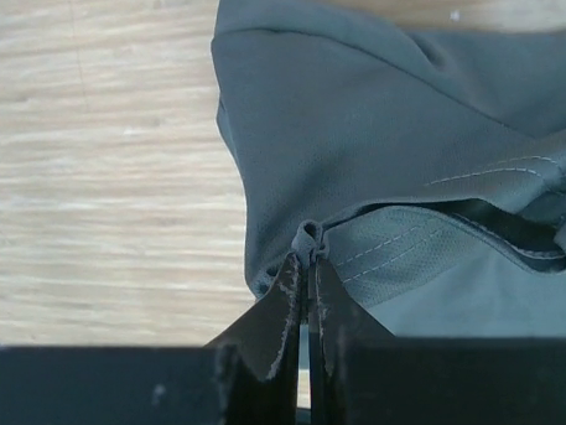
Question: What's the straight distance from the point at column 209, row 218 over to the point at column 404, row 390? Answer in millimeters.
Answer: 305 mm

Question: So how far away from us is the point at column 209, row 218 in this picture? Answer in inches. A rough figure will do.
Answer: 13 in

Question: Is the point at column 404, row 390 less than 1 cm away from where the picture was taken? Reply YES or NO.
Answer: NO

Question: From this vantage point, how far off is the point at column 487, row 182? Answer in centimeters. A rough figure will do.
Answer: 21 cm

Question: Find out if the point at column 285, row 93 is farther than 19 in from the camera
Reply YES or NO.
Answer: NO

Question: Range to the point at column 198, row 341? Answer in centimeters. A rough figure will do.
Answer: 38 cm

